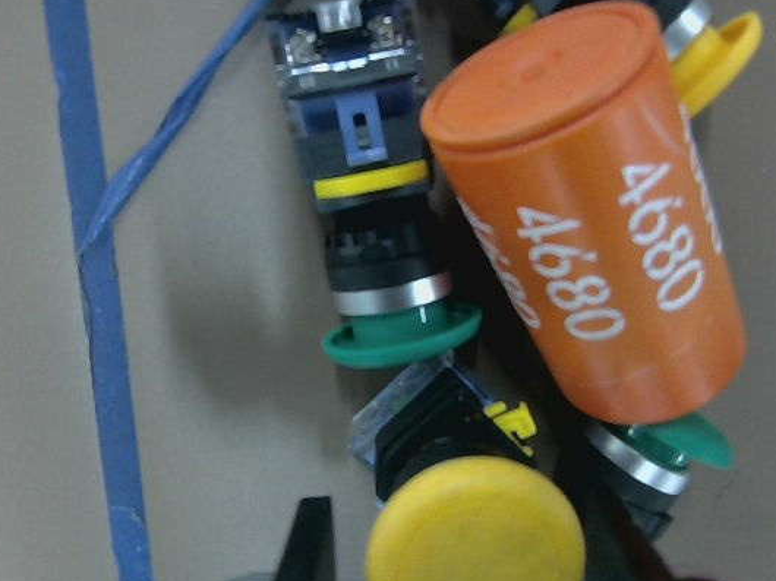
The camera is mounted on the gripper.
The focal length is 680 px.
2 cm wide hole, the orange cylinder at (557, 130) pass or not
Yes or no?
no
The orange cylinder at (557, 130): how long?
8.7 cm
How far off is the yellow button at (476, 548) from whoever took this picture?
11.4 cm
